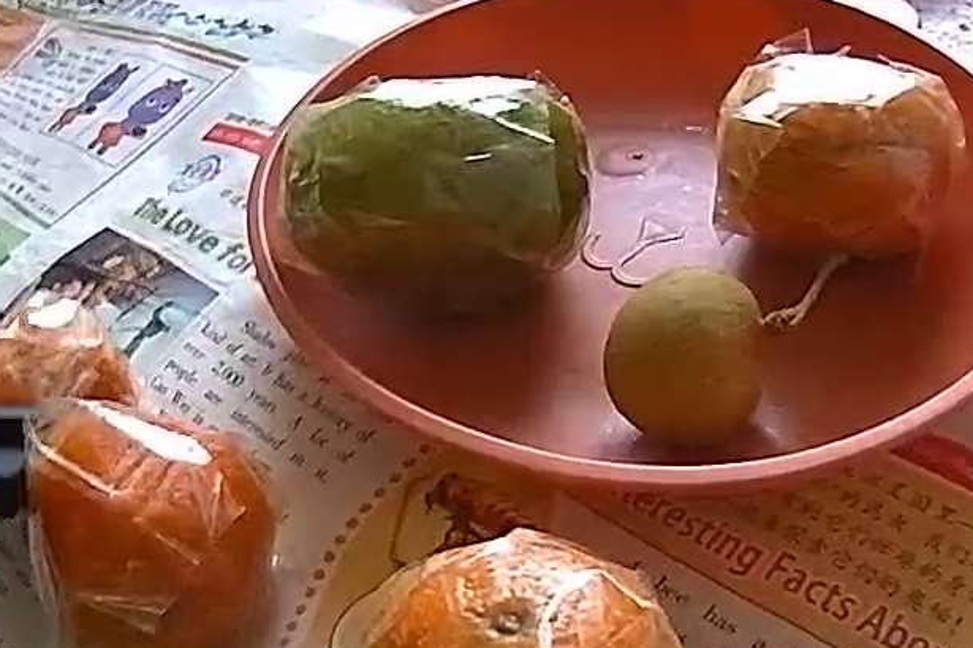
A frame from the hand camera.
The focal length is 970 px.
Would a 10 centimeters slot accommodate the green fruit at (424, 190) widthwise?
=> yes
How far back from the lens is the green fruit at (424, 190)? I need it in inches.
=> about 6 inches
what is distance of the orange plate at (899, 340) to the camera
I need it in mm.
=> about 151 millimeters
